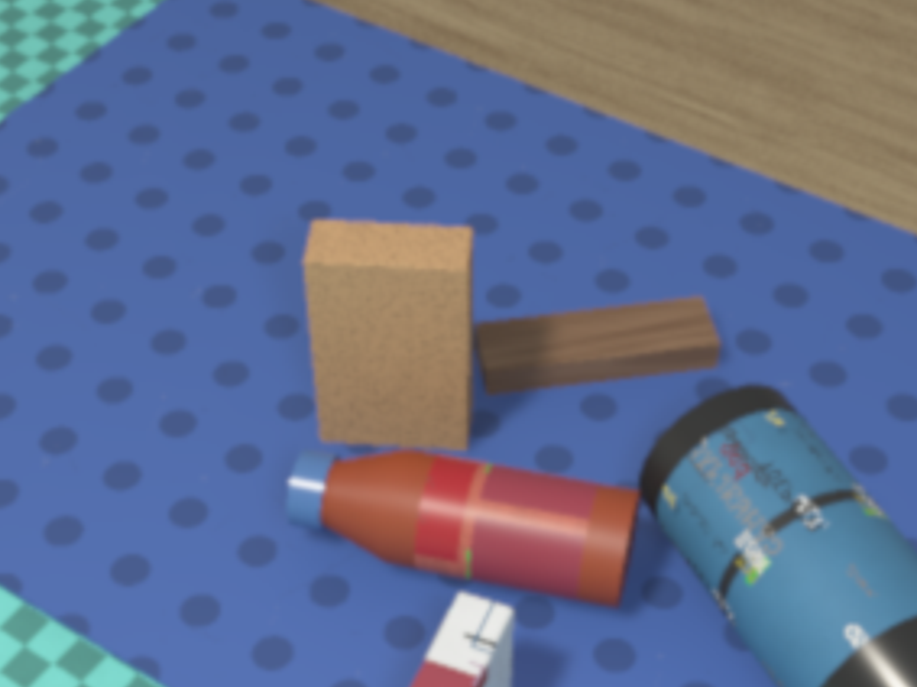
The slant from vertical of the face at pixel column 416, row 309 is 0 deg.
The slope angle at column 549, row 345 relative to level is 1 deg.
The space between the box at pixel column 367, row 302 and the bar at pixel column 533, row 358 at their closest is 1.0 cm.
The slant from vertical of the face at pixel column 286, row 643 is 90 deg.
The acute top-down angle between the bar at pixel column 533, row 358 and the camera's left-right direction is 9 deg.
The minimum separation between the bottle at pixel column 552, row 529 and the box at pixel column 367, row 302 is 2.8 cm.
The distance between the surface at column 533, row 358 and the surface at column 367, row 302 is 10.0 cm.
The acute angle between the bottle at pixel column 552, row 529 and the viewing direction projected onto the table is 76 deg.
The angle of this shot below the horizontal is 44 deg.
